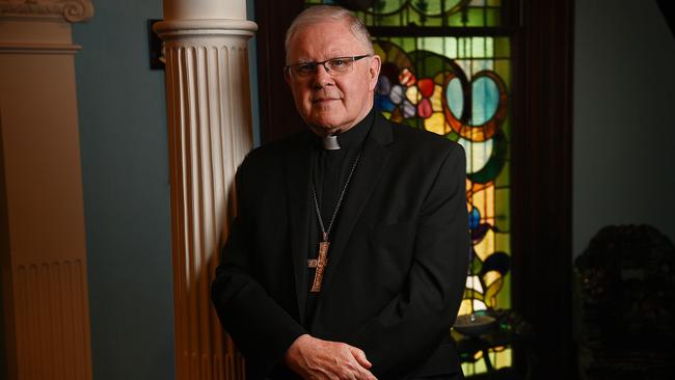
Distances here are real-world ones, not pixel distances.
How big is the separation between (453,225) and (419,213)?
0.09 meters

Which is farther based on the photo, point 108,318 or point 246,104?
point 108,318

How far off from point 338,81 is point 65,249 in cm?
226

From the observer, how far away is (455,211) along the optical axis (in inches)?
85.7

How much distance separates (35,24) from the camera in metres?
3.77

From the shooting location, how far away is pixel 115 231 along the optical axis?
165 inches

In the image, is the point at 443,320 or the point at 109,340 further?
the point at 109,340

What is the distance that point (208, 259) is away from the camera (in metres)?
2.41

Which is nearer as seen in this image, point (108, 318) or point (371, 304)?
point (371, 304)

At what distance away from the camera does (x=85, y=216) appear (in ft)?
13.6

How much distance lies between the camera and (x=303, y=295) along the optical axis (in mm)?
2201

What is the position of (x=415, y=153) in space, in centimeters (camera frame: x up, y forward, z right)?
(10, 226, 21)

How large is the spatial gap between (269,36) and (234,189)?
207 cm

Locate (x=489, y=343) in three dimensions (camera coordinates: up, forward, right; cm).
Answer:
(-76, 419, 75)

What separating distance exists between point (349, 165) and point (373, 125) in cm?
13

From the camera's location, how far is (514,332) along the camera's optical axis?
169 inches

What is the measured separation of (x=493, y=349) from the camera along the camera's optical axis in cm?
501

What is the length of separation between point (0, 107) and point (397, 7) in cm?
210

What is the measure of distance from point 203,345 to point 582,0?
3.33m

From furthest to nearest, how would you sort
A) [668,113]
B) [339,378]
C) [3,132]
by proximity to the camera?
[668,113]
[3,132]
[339,378]

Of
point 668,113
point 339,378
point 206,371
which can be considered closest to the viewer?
point 339,378

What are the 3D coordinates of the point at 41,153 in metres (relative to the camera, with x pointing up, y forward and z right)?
(0.17, 3.87, -1.35)

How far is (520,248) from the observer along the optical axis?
16.3 feet
